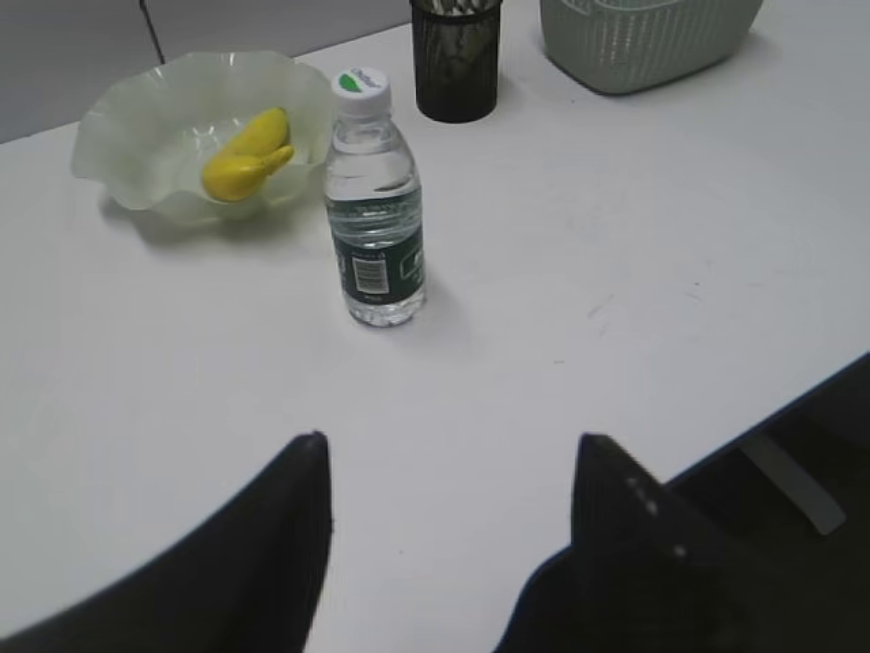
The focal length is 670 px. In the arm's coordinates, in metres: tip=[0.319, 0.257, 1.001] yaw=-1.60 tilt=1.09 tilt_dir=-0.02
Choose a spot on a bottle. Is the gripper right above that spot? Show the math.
Bottle: at (377, 219)
Going straight down, the gripper lands: below the picture
Error right in the picture ≈ -0.041 m
Error up in the picture ≈ 0.241 m
Picture right, in the arm's axes = (cos(yaw), sin(yaw)) = (cos(-1.60), sin(-1.60)) = (-0.029, -1.000)
Picture up, in the arm's axes = (-sin(yaw), cos(yaw)) = (1.000, -0.029)
Move = error right × picture right + error up × picture up = -0.041 × (-0.029, -1.000) + 0.241 × (1.000, -0.029) = (0.242, 0.034) m
New position = tip + move = (0.319, 0.257) + (0.242, 0.034) = (0.561, 0.291) m
Distance to move = √(0.242² + 0.034²) = 0.244 m
Lined up (within 0.02 m)? 0.244 ≥ 0.02, so no
